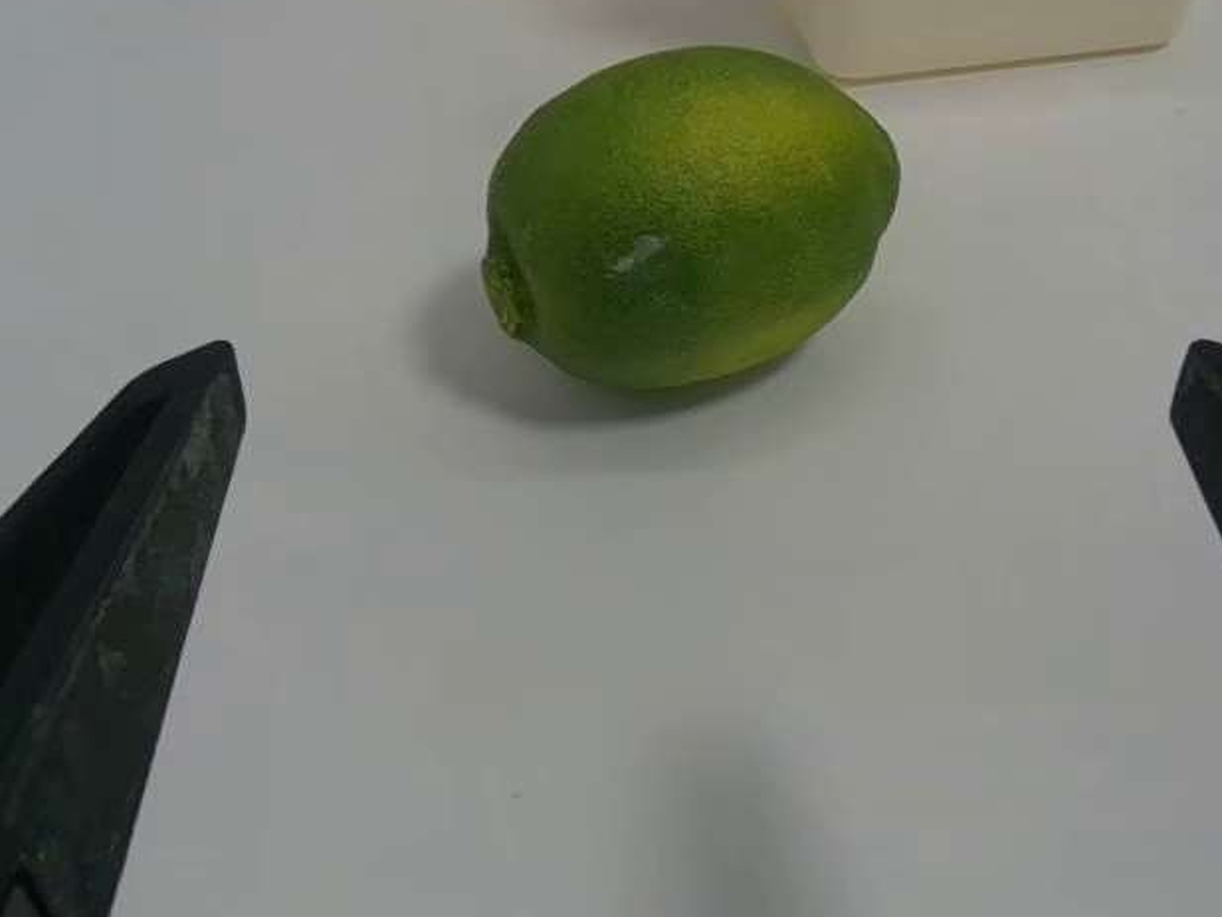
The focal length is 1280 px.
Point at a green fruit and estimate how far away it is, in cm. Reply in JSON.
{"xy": [694, 187], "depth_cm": 24.6}
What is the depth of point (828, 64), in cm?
36.9
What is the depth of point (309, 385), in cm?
29.5
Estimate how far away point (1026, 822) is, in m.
0.205
